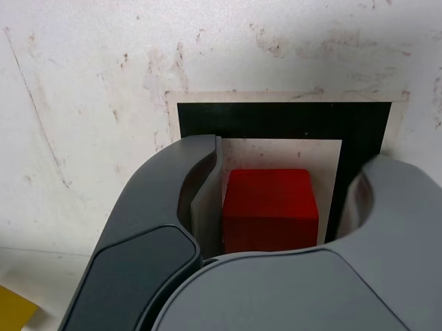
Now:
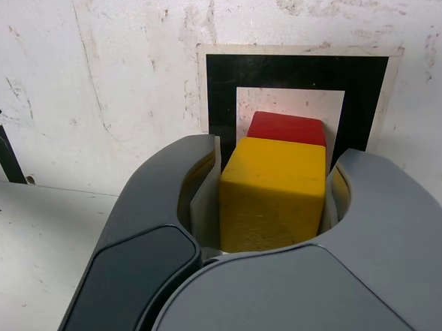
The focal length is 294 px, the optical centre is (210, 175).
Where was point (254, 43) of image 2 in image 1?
[234, 90]
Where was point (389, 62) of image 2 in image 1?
[392, 108]
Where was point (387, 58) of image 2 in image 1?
[390, 103]
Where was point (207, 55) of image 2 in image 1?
[178, 104]
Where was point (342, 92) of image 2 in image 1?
[339, 141]
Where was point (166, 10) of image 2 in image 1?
[125, 55]
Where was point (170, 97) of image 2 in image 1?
[139, 150]
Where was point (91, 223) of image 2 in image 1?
[60, 283]
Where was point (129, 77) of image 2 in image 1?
[88, 130]
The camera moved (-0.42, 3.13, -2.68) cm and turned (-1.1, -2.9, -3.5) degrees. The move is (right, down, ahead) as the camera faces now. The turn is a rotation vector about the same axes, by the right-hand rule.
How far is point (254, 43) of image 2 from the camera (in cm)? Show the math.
Same point in image 1: (234, 90)
Lens distortion: small
Corrected for the turn = (234, 90) rotated by (1.1, 2.9, 3.5) degrees = (255, 85)
Parallax in y = 85 - 43 = 42 px
Pixels from centre = 85 - 175 = -90 px
Depth = (focal length * move down - pixels from centre * move ahead) / parallax = (294 * 3.13 - (-90) * (-2.68)) / 42 = (920.22 - 241.2) / 42 = 679.02 / 42 = 16.2 cm
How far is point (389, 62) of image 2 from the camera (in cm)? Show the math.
Same point in image 1: (392, 108)
Lens distortion: small
Corrected for the turn = (392, 108) rotated by (1.1, 2.9, 3.5) degrees = (418, 112)
Parallax in y = 112 - 62 = 50 px
Pixels from centre = 112 - 175 = -63 px
Depth = (focal length * move down - pixels from centre * move ahead) / parallax = (294 * 3.13 - (-63) * (-2.68)) / 50 = (920.22 - 168.84) / 50 = 751.38 / 50 = 15.0 cm
